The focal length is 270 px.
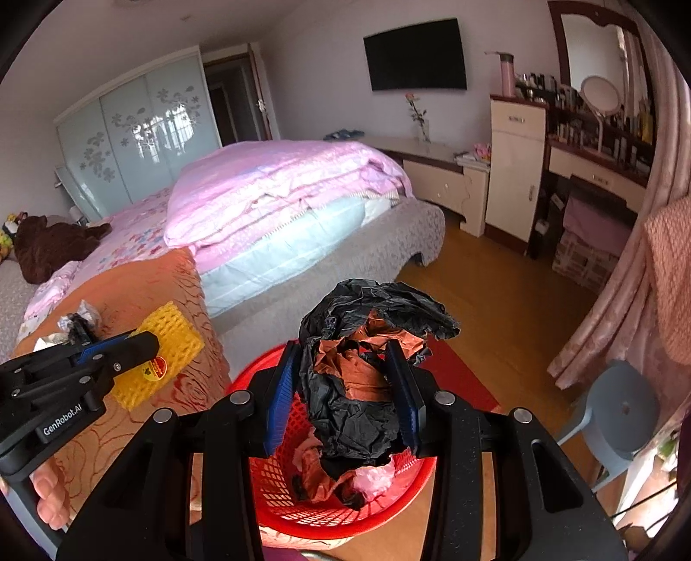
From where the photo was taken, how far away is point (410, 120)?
1.739 m

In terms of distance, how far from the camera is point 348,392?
0.094 m

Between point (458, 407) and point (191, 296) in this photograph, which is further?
point (191, 296)

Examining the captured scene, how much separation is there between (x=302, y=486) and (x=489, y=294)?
1027 millimetres

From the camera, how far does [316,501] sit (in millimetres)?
226

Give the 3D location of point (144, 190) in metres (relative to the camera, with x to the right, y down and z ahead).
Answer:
(-2.657, -1.255, 2.675)

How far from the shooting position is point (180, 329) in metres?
0.153

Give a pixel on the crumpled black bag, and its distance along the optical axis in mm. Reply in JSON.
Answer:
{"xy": [367, 380], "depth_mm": 96}

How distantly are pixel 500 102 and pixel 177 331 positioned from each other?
1337mm

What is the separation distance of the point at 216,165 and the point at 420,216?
1.019 m

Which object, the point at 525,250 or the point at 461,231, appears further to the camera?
the point at 461,231

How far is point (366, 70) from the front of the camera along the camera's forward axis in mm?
1729

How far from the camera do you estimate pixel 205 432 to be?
0.063 m

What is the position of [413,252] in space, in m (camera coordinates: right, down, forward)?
(0.285, -0.128, 1.055)

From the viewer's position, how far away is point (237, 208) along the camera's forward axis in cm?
71.8

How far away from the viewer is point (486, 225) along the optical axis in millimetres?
1284

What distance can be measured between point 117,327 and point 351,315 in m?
0.356

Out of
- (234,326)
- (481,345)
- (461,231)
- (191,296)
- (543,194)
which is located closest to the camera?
(191,296)
